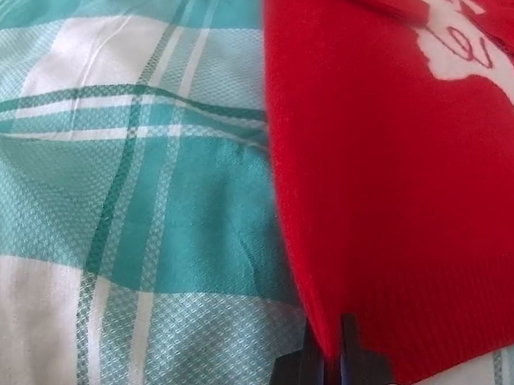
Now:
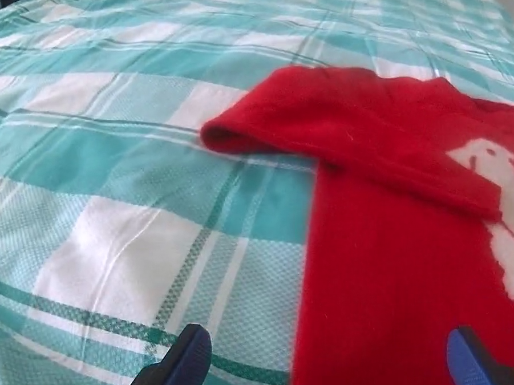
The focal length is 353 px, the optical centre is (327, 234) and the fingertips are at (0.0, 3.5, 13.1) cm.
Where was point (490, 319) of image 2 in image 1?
[417, 86]
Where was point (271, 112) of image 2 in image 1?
out of view
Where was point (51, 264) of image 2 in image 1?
[37, 69]
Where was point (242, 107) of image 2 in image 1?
out of view
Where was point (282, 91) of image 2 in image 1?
out of view
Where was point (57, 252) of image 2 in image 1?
[40, 61]
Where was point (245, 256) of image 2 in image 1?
[207, 40]
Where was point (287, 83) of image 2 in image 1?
out of view
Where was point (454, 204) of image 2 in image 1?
[384, 9]
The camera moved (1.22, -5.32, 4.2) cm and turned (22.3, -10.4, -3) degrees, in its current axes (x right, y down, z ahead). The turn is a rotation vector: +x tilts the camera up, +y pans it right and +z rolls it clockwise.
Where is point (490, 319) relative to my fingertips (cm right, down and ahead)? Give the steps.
Same point in image 1: (417, 86)
Lens distortion: too large to triangulate
Estimated depth ≈ 16.8 cm
Right of the camera ≈ 8.6 cm
Down from the camera ≈ 4.5 cm
Offset = (right, down, depth) - fingertips = (8.6, 4.5, 16.8) - (0.0, 3.5, 13.1) = (8.6, 1.0, 3.7) cm
Would the fingertips close on that exact spot? no
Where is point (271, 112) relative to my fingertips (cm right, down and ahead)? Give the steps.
Same point in image 1: out of view, so can't triangulate
Estimated depth ≈ 25.2 cm
Right of the camera ≈ -4.2 cm
Down from the camera ≈ -9.1 cm
Offset = (right, down, depth) - fingertips = (-4.2, -9.1, 25.2) - (0.0, 3.5, 13.1) = (-4.2, -12.6, 12.1) cm
Would the fingertips close on that exact spot? no
